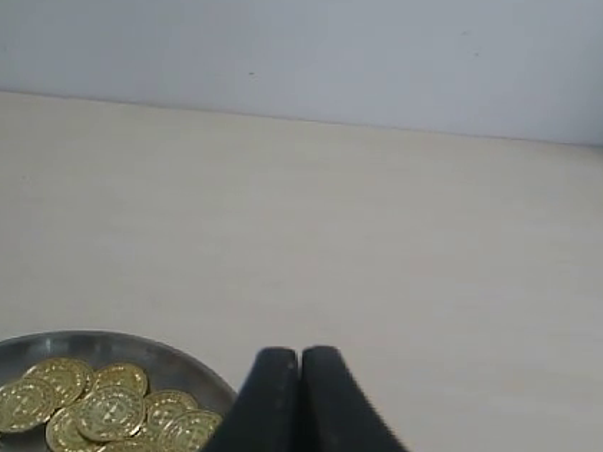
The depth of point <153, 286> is 455 millimeters.
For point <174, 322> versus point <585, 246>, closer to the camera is point <174, 322>.
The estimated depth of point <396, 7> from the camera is 623 millimeters.
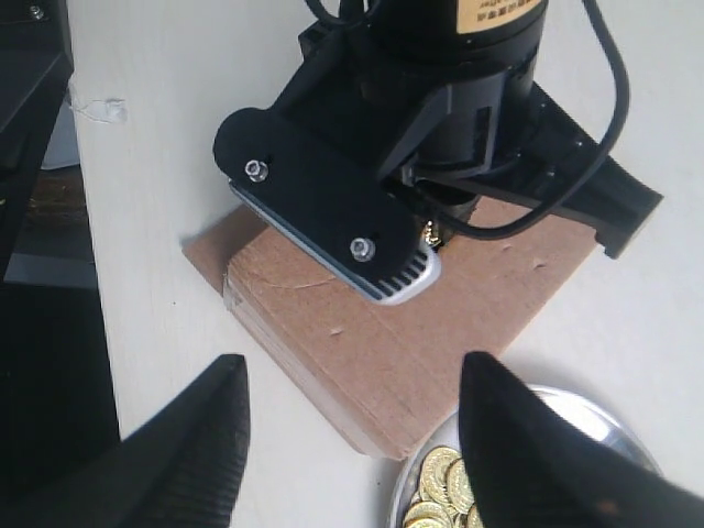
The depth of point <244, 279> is 281 millimeters.
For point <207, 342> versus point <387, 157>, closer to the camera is point <387, 157>.
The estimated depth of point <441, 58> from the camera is 161 millimeters.
